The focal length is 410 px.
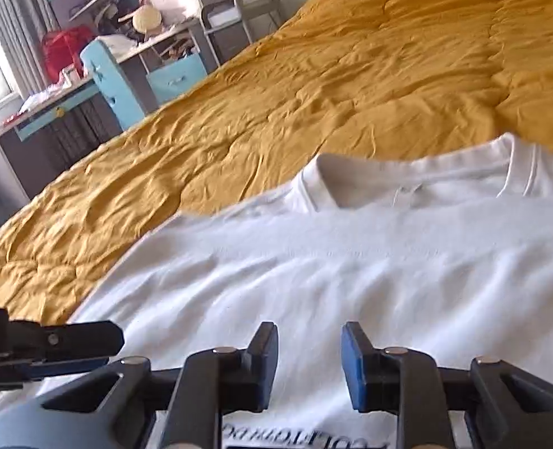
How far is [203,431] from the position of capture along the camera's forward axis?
63 millimetres

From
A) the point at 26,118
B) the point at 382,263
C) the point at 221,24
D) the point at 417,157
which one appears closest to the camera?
the point at 382,263

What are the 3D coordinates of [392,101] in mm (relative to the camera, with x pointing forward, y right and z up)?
(472, 137, 148)

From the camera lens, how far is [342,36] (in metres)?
1.118

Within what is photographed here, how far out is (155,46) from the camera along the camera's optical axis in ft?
6.158

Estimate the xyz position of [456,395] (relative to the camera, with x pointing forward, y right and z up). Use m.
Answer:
(0.081, 0.039, -0.038)

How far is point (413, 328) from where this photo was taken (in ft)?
0.643

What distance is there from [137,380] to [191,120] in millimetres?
808

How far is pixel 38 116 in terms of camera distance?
1.834 metres

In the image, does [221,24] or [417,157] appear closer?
[417,157]

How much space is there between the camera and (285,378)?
0.200 metres

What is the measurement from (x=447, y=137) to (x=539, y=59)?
307 mm

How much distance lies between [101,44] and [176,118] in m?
0.460

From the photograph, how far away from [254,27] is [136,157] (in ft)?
3.693

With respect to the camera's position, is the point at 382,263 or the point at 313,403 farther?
the point at 382,263

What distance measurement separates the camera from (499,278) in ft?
0.622

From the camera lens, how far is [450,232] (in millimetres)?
247

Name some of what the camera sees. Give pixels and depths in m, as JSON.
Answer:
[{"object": "collar", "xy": [415, 177], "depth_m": 0.323}]
